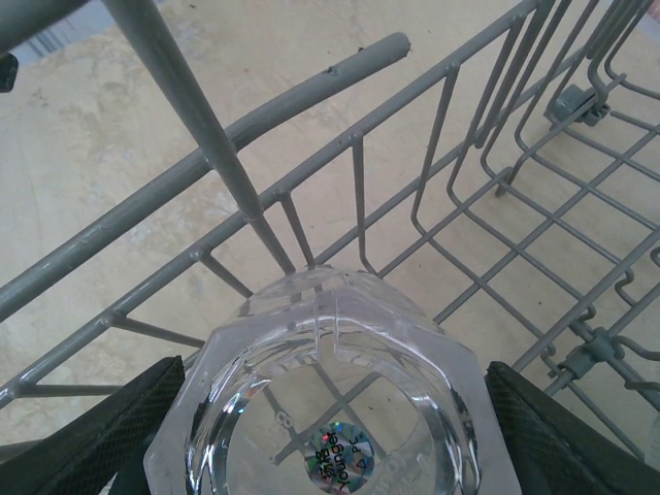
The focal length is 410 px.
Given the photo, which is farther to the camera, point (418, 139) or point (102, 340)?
point (418, 139)

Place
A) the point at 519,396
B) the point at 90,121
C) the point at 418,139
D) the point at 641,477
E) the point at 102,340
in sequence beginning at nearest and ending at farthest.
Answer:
the point at 641,477, the point at 519,396, the point at 102,340, the point at 418,139, the point at 90,121

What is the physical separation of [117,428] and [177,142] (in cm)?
29.0

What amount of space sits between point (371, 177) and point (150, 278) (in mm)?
212

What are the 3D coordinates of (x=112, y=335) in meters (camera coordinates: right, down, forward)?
(-0.144, 0.061, 0.271)

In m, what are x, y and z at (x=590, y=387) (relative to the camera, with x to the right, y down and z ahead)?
(0.154, 0.083, 0.236)

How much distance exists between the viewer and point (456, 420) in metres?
0.080

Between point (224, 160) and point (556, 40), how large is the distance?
36.5 centimetres

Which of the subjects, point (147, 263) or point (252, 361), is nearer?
point (252, 361)

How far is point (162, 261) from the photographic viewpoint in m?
0.288

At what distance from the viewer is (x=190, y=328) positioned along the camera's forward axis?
26.9cm

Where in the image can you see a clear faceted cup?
(330, 402)

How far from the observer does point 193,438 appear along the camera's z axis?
78mm

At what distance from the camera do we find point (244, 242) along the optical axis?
0.288 meters

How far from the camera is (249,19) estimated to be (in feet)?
1.194

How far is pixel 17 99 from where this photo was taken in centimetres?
35.1

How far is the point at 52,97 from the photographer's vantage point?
34.9cm

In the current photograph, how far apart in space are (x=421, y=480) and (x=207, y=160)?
75 millimetres
